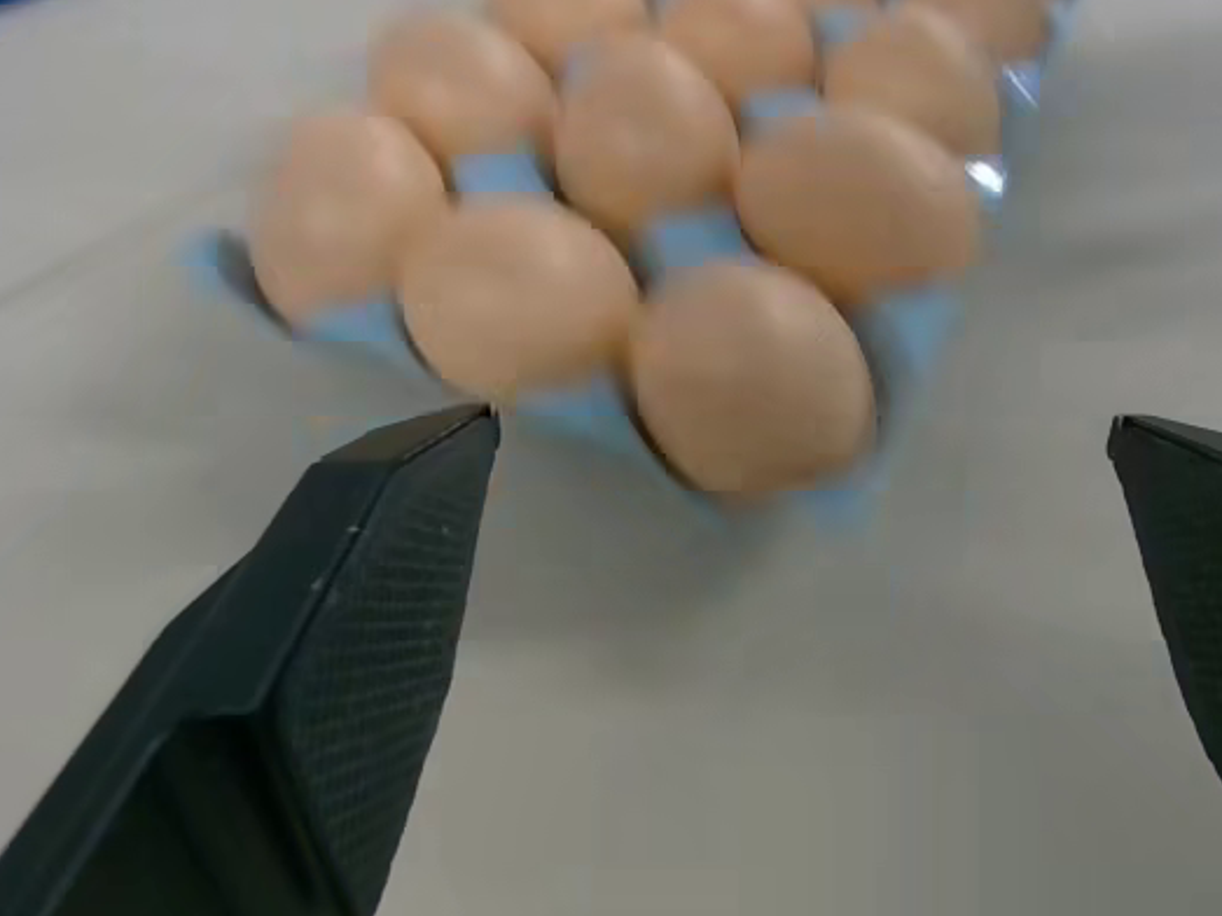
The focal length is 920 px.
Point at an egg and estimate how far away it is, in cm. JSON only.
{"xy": [748, 377], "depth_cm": 14.6}
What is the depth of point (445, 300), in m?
0.16
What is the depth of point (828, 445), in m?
0.15
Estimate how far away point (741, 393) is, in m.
0.15
